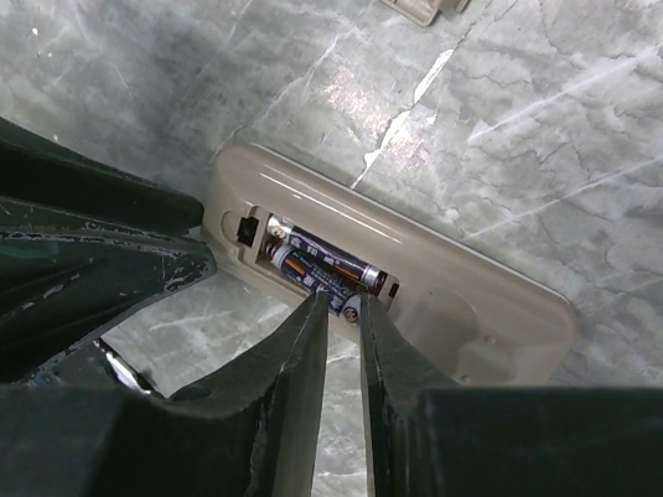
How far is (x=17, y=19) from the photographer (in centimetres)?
21.3

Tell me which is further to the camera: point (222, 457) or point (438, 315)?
point (438, 315)

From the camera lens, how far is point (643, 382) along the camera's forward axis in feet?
0.50

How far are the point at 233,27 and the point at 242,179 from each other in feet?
0.18

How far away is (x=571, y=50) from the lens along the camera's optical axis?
0.432ft

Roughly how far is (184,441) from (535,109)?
0.438ft

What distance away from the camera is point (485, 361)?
0.490 ft

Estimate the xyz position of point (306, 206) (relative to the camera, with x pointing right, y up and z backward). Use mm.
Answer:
(-8, 14, -161)

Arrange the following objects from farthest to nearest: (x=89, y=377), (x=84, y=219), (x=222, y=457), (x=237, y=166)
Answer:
(x=89, y=377), (x=237, y=166), (x=84, y=219), (x=222, y=457)

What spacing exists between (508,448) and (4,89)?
271 mm

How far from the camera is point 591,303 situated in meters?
0.15

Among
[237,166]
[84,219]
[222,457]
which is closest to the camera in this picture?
[222,457]

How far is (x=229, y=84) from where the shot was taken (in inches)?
7.11

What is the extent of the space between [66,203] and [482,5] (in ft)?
0.47

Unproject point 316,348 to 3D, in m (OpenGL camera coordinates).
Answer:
(-0.004, -0.026, -0.130)

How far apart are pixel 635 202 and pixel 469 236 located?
5.0 centimetres

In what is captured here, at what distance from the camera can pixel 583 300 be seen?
152 millimetres

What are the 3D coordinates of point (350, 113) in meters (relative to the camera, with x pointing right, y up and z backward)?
(0.006, 0.046, -0.165)

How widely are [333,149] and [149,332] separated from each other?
138mm

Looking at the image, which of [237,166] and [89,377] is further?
[89,377]

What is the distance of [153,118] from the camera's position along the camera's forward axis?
20.0 cm

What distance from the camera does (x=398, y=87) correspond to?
15.5 cm

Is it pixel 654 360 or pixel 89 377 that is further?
pixel 89 377
